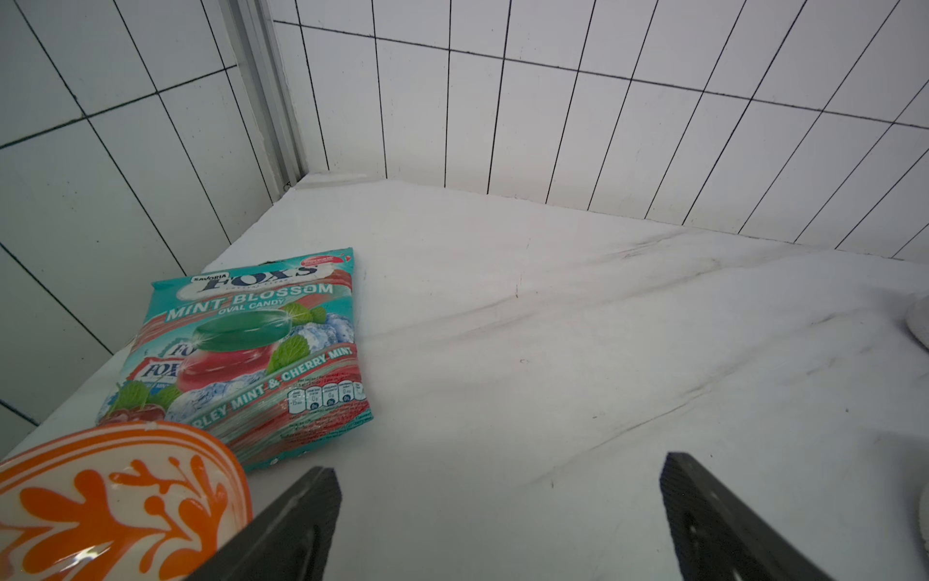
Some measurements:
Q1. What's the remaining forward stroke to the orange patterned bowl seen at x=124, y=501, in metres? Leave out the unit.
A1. 0.016

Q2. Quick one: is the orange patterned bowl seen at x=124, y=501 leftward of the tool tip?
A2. Yes

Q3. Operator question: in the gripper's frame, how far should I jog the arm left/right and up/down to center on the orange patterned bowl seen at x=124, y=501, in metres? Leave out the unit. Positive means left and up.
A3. [+0.138, -0.036]

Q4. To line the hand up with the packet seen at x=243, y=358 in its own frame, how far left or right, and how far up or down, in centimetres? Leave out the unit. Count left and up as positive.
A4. [+13.0, -2.3]

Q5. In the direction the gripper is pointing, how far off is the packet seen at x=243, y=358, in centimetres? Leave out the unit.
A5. 8.1

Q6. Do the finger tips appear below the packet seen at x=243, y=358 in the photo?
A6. Yes

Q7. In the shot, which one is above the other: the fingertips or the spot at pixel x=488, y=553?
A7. The fingertips

